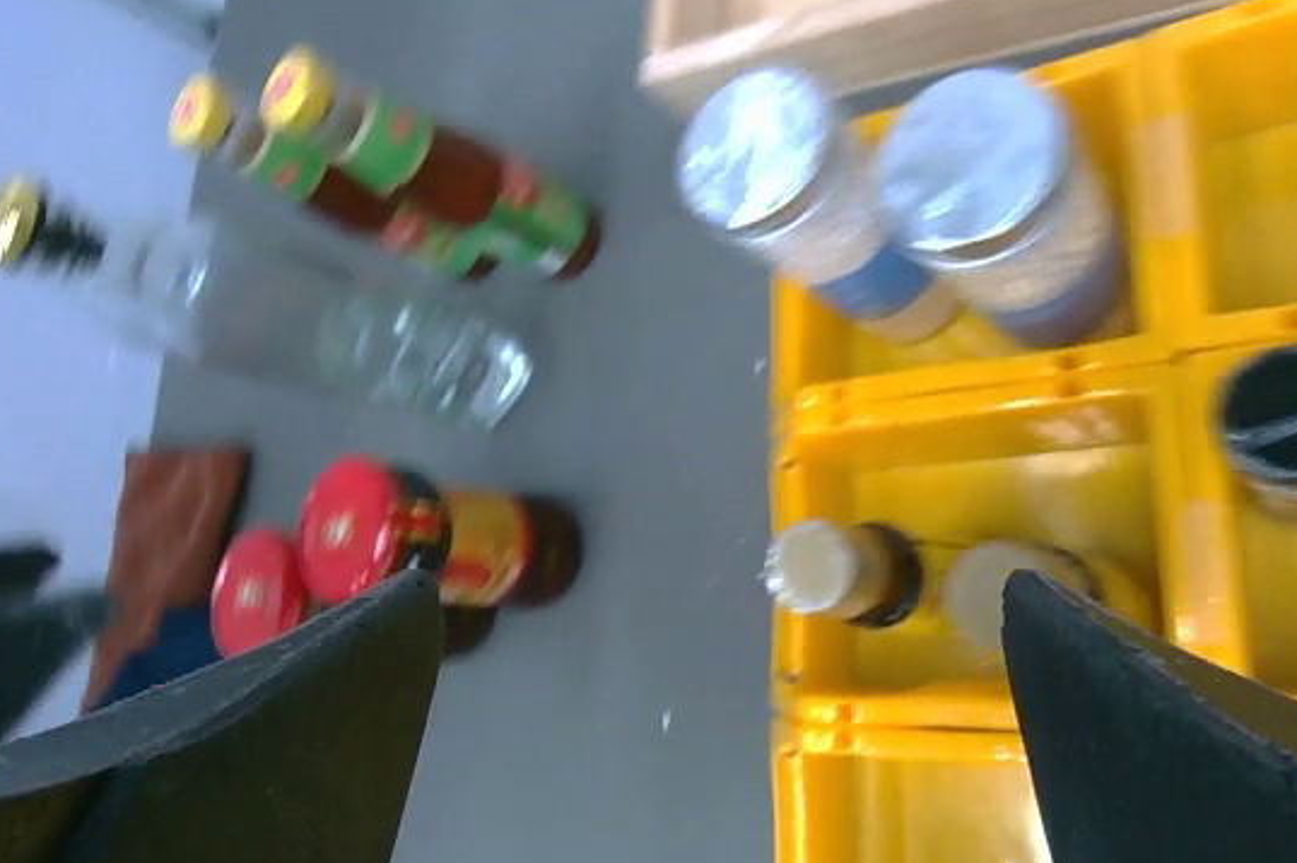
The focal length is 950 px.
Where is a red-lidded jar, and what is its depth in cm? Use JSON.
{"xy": [377, 519], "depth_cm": 41.1}
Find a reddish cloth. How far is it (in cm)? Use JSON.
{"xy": [179, 500], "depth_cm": 71.3}
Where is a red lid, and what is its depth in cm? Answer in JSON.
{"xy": [259, 599], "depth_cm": 44.3}
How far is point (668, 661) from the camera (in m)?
0.483
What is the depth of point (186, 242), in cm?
41.7
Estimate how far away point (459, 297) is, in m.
0.610
